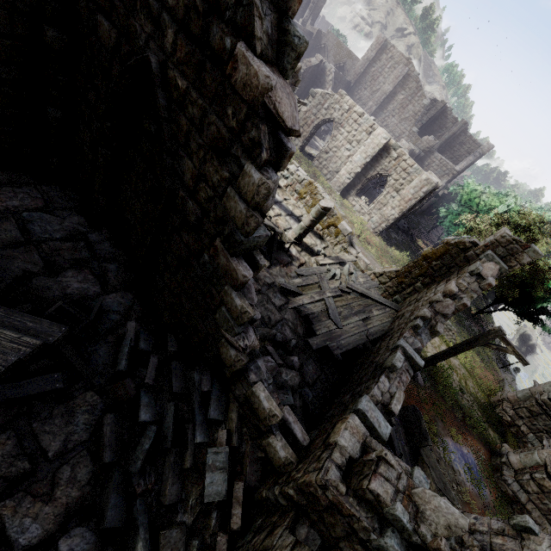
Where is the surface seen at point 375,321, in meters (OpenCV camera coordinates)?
(3.70, 1.70, 10.17)

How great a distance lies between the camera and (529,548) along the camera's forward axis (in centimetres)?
294

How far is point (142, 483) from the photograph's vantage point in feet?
13.8

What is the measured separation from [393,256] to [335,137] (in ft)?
37.7

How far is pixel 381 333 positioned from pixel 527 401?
45.5 feet

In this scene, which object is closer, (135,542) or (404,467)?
(135,542)

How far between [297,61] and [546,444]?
1826 centimetres

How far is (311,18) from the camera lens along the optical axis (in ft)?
134

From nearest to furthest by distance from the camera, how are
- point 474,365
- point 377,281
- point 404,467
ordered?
1. point 404,467
2. point 377,281
3. point 474,365

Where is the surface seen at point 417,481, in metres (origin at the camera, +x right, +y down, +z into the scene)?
(2.13, 3.10, 4.15)

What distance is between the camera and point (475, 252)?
1012 cm

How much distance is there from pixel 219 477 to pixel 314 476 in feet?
5.37

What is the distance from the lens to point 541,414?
15.7 metres

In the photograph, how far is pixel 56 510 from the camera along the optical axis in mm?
3787

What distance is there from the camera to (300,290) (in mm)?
9961

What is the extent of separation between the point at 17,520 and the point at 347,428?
15.3ft

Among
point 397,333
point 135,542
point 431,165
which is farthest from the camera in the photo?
point 431,165

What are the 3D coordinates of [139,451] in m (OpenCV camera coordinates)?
(-2.11, 2.74, 4.29)

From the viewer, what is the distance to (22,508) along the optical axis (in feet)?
12.0

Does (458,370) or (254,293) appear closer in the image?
(254,293)

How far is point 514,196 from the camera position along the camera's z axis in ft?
84.6

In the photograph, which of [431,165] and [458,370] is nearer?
[458,370]

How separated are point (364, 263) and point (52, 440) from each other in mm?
12362
